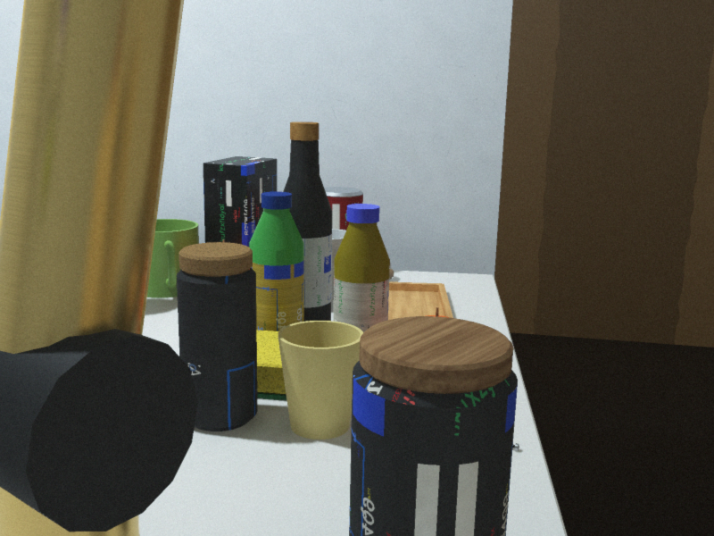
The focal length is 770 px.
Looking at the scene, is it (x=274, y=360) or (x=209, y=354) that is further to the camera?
(x=274, y=360)

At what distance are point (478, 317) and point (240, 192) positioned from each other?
1.120ft

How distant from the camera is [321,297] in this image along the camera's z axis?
0.821 meters

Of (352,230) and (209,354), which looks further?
(352,230)

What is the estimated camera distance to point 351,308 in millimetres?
703

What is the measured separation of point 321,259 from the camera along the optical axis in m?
0.810

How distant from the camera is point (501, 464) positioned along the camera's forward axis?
1.301 ft

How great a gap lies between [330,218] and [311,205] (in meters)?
0.030

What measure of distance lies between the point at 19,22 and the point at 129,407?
1.096 meters

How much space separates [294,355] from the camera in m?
0.589

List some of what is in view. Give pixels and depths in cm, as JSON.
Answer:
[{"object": "bottle", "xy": [278, 264], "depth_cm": 75.2}, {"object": "cup", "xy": [319, 375], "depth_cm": 58.9}, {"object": "jar", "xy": [219, 331], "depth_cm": 59.4}]

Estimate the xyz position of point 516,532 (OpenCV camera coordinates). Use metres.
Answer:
(0.102, 0.169, 0.491)

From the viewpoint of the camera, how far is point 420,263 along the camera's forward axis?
4.070 feet

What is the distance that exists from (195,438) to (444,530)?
0.914 ft

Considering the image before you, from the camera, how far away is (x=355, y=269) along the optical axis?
69.3cm

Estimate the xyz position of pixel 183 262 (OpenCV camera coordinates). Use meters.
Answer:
(-0.134, -0.004, 0.592)

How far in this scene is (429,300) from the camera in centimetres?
98.1

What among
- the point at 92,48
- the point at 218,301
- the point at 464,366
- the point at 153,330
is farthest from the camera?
the point at 153,330
